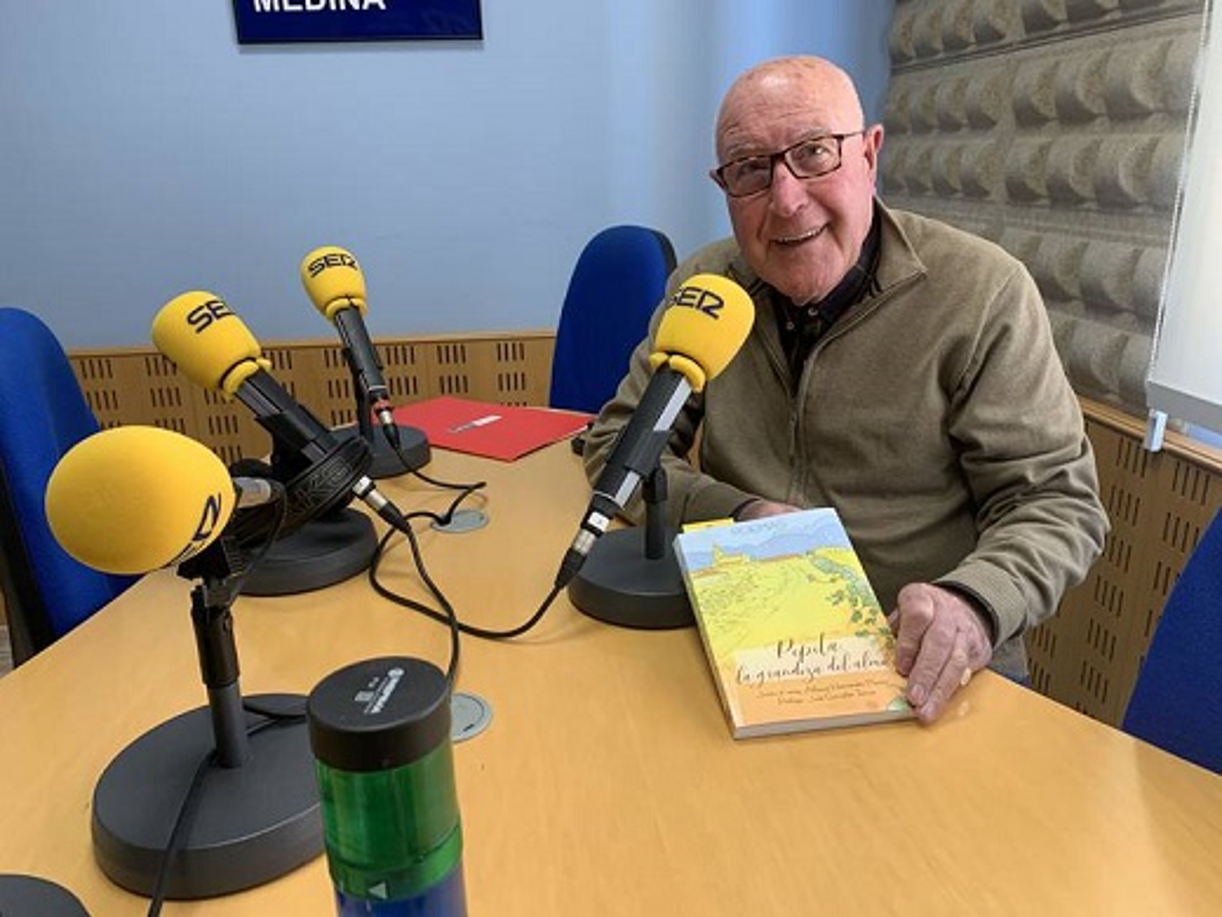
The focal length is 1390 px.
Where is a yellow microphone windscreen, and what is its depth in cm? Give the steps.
Location: (137, 499)
Edge pixels: (48, 506), (233, 490)
Size in pixels = sqrt((233 - 48)^2 + (506 - 490)^2) = 186 px
Actual size: about 9.1 cm
Depth = focal length * actual size / size in pixels = 1390 * 9.1 / 186 = 68.0 cm
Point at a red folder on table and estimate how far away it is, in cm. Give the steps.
Location: (489, 426)
Edge pixels: (395, 419), (583, 429)
Size in pixels = sqrt((583 - 395)^2 + (429 - 419)^2) = 188 px
Actual size: about 21.9 cm
Depth = focal length * actual size / size in pixels = 1390 * 21.9 / 188 = 161.9 cm
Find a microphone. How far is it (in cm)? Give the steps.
Location: (666, 393)
Edge pixels: (558, 586), (729, 280)
Size in pixels = sqrt((729 - 558)^2 + (586 - 280)^2) = 351 px
Actual size: about 25.0 cm
Depth = focal length * actual size / size in pixels = 1390 * 25.0 / 351 = 99.0 cm
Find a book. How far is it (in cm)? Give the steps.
Location: (790, 624)
Edge pixels: (717, 525), (861, 723)
Size in pixels = sqrt((861 - 717)^2 + (723 - 525)^2) = 245 px
Actual size: about 17.1 cm
Depth = focal length * actual size / size in pixels = 1390 * 17.1 / 245 = 97.0 cm
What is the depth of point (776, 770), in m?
0.876
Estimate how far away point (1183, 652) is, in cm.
93.2
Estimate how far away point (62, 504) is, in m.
0.676
